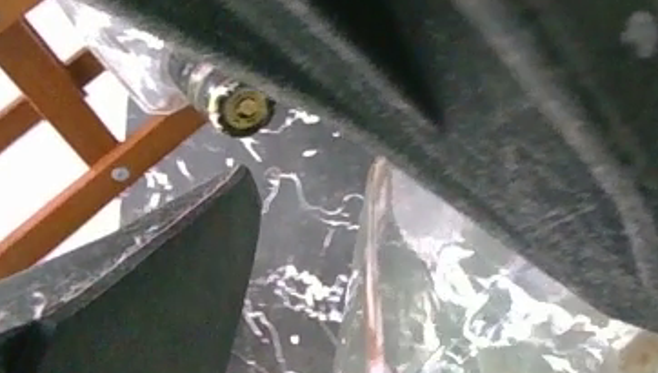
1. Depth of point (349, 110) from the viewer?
8.0 cm.
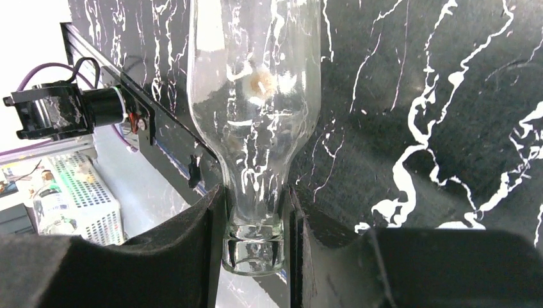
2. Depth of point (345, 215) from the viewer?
22.9 cm.
